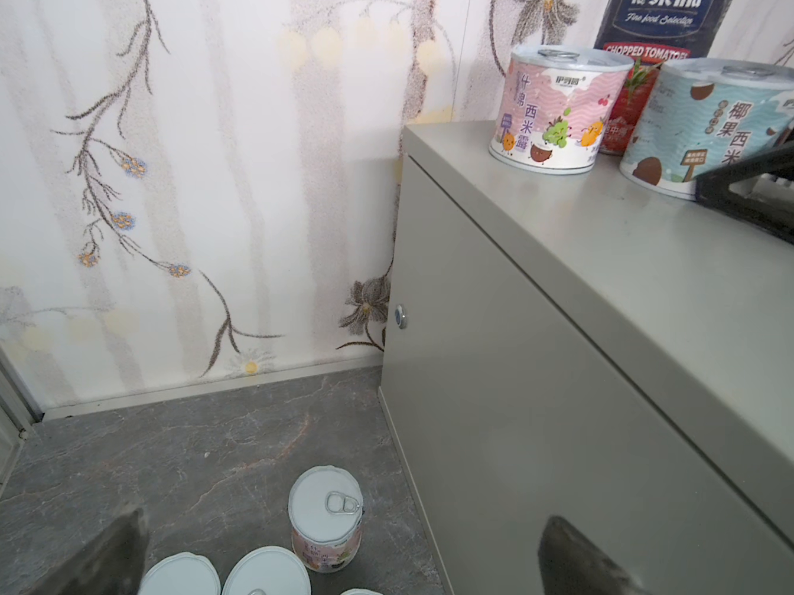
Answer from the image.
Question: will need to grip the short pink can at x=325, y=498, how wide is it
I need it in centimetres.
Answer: About 6.9 cm.

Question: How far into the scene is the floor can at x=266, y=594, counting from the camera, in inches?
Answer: About 13.1 in.

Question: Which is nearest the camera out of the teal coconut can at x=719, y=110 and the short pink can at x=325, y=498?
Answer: The teal coconut can.

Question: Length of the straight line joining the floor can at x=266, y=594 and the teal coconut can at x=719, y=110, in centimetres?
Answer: About 44.5 cm.

